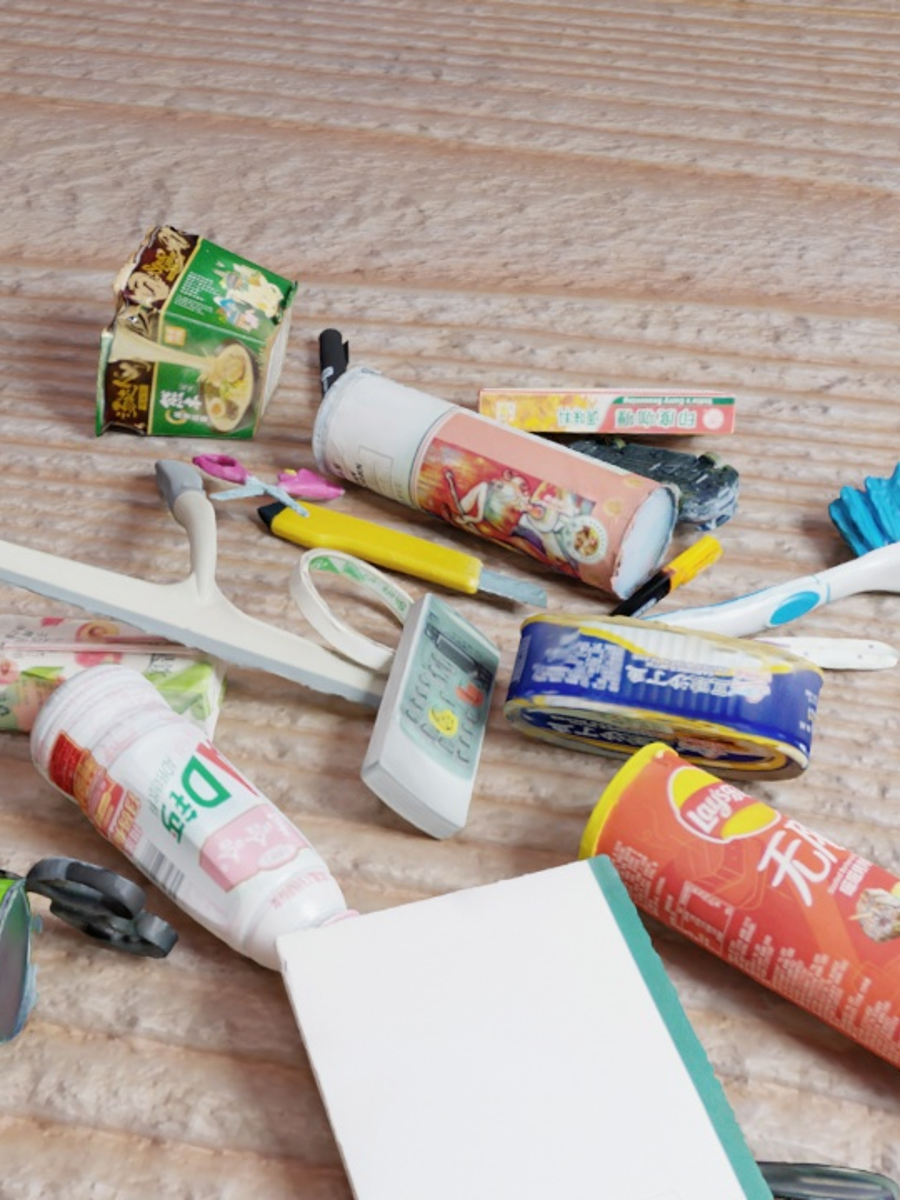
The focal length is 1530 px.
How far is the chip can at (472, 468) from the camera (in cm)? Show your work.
Opposite edges: (320, 404), (668, 551)
Real size across the view ≈ 22.2 cm
Size in the image = √((668 - 320)² + (551 - 404)²) = 378 px
Depth = focal length × real size / size in the image = 1530 × 22.2 / 378 = 89.9 cm
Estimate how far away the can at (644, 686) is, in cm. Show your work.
Opposite edges: (512, 668), (814, 722)
Real size across the view ≈ 14.8 cm
Size in the image = √((814 - 512)² + (722 - 668)²) = 307 px
Depth = focal length × real size / size in the image = 1530 × 14.8 / 307 = 73.8 cm
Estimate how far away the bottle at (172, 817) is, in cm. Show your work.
Opposite edges: (60, 683), (306, 929)
Real size across the view ≈ 15.7 cm
Size in the image = √((306 - 60)² + (929 - 683)²) = 348 px
Depth = focal length × real size / size in the image = 1530 × 15.7 / 348 = 69.0 cm
